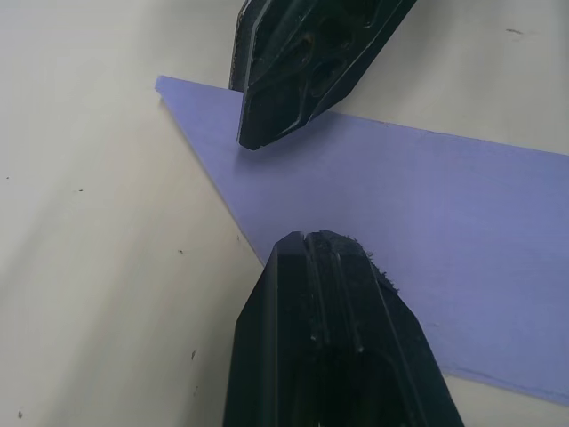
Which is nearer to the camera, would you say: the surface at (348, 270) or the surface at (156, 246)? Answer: surface at (348, 270)
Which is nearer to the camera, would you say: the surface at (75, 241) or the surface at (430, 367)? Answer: surface at (430, 367)
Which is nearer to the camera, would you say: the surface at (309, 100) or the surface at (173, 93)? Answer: surface at (309, 100)
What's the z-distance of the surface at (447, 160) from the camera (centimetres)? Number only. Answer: 10.8
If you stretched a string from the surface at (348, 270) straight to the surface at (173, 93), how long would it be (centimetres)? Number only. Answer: 9.3
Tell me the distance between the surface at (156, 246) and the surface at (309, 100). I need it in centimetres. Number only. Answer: 6.1
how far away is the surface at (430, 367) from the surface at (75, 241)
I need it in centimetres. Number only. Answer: 10.4
